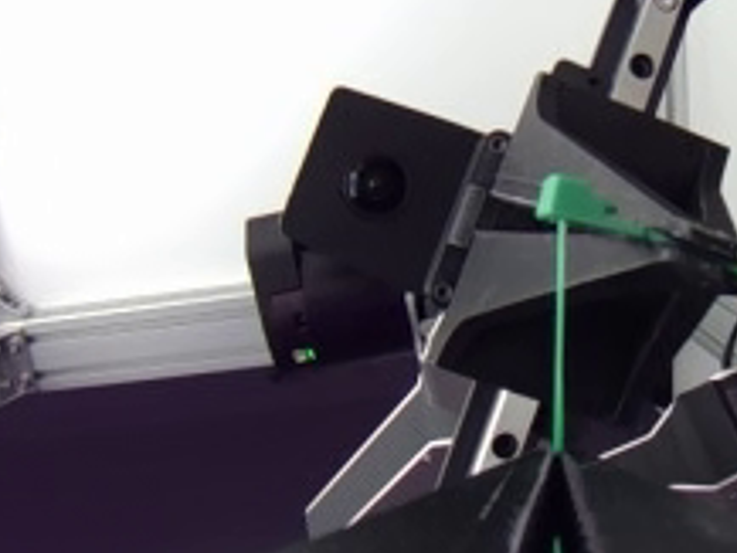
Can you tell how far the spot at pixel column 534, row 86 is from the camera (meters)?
about 0.165 m
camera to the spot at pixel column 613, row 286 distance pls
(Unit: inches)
about 4.3 in
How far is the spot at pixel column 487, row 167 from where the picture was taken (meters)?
about 0.194 m
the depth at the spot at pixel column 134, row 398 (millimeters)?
about 2740 mm
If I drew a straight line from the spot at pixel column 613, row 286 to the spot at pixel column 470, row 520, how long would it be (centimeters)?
about 5.1 cm
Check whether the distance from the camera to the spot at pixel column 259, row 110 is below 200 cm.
yes
